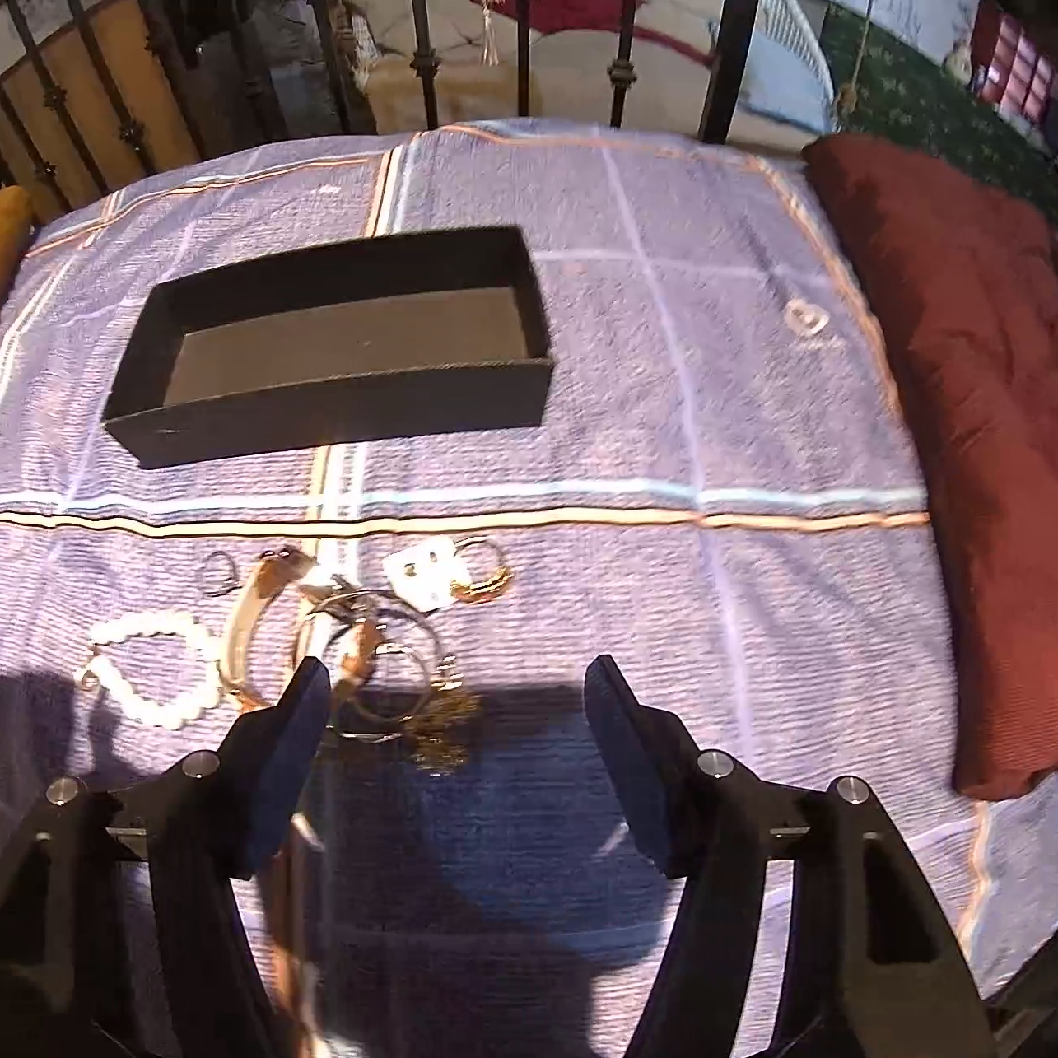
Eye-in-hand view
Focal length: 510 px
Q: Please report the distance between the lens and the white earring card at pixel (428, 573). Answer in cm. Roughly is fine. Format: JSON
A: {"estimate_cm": 19}
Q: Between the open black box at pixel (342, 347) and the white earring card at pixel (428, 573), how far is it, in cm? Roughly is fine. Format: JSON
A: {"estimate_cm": 13}
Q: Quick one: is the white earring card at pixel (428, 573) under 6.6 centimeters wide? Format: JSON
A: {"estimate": true}
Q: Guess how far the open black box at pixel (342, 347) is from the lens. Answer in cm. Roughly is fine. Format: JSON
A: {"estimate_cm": 24}
